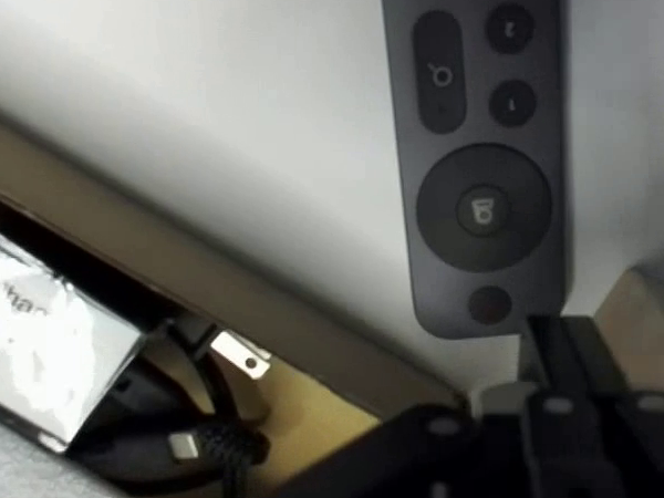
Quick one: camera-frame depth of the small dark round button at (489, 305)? 0.240 m
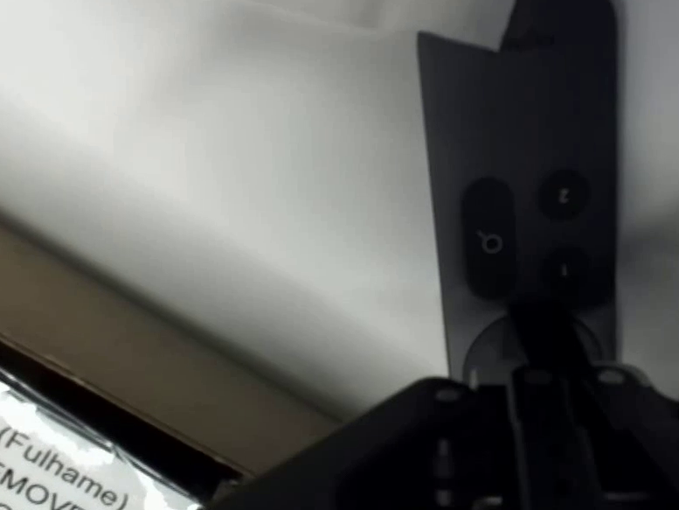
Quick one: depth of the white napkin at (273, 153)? 0.162 m
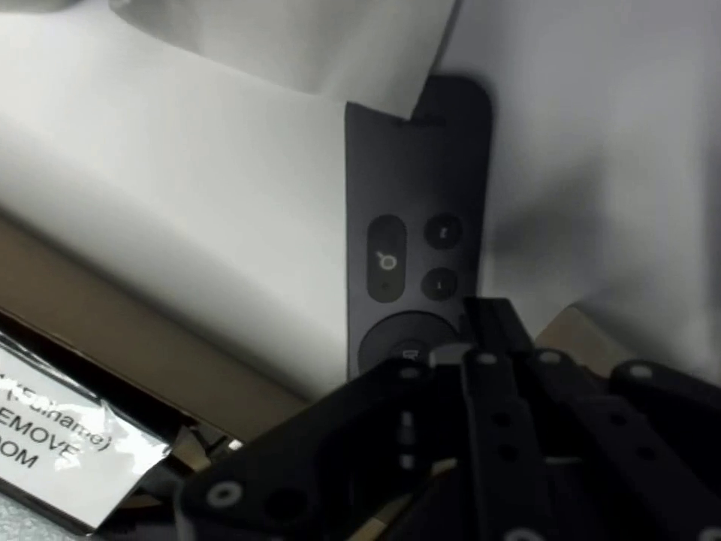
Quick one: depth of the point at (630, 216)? 0.192 m
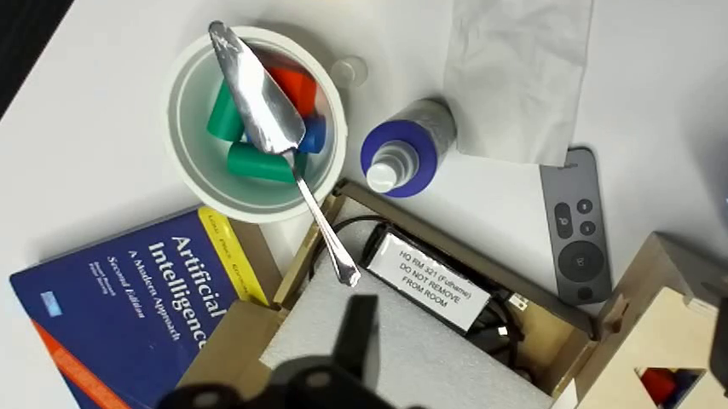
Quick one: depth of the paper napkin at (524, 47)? 0.496 m
